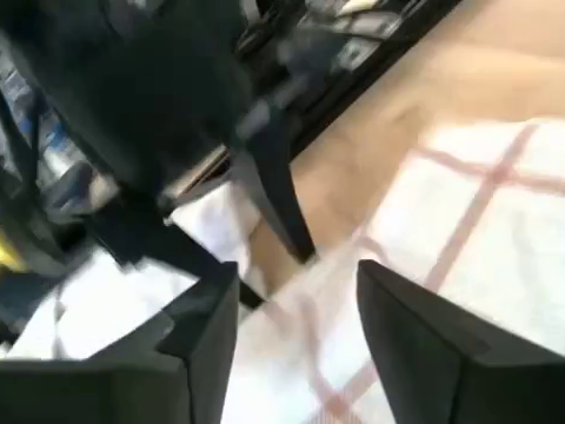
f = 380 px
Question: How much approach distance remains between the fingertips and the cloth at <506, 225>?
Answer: about 49 millimeters

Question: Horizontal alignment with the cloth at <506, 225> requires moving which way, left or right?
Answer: right

